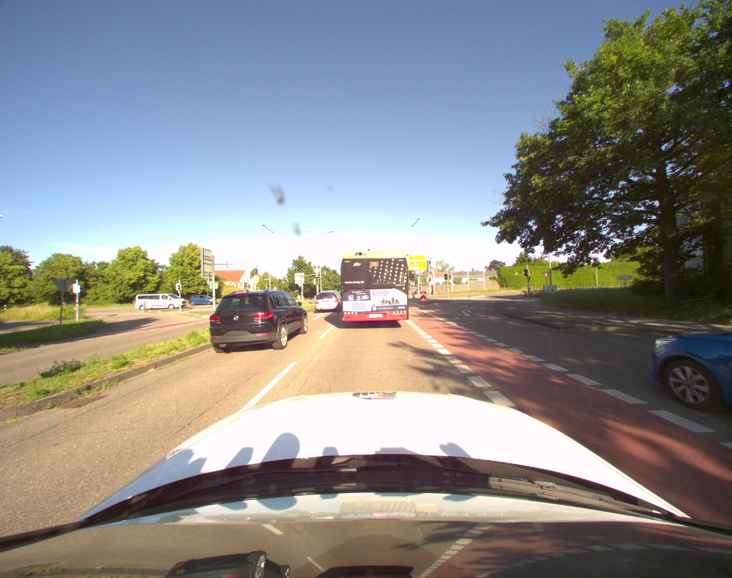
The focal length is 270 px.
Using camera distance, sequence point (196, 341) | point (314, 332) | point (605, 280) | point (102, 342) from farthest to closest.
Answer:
point (605, 280) → point (102, 342) → point (314, 332) → point (196, 341)

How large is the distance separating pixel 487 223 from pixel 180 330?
54.5ft

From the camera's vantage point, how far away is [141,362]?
616 centimetres

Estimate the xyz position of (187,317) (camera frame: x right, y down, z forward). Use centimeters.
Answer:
(-1535, 246, 2294)

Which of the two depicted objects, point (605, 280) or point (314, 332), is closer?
point (314, 332)

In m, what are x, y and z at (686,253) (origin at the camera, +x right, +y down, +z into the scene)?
(17.75, -1.91, 15.42)

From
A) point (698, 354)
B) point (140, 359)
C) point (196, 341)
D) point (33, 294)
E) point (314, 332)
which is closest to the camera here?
point (698, 354)

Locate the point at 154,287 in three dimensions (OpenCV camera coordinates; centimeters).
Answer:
(-4508, -3, 5712)

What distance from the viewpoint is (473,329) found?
10.3 metres

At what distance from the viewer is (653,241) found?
15.8m

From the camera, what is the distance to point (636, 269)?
1618 centimetres

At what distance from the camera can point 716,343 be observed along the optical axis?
3215 millimetres

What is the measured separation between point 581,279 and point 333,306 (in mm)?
70054

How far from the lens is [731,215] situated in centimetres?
1310

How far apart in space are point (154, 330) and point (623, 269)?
90.9 meters

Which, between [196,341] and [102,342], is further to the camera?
[102,342]

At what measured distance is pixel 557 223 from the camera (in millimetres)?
15596

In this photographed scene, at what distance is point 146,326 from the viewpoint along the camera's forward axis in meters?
17.0

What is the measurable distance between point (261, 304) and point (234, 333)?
0.93 m

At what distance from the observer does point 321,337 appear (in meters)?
8.81

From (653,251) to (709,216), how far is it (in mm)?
2948

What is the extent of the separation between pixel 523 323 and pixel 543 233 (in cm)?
681
